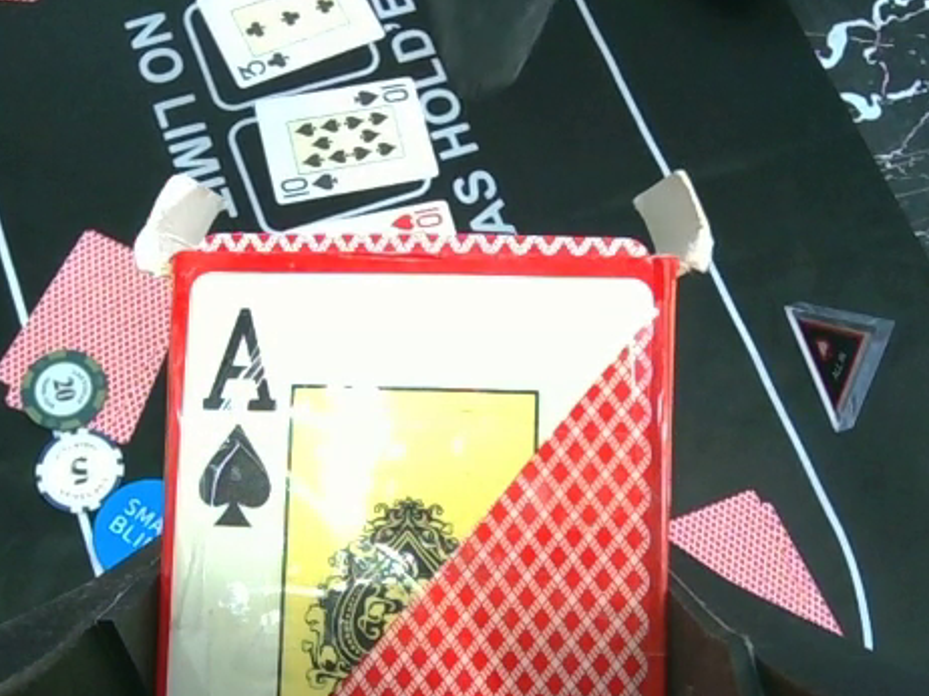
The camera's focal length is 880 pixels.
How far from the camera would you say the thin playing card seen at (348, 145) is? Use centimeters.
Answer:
46.6 centimeters.
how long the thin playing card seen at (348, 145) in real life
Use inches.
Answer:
3.5 inches.
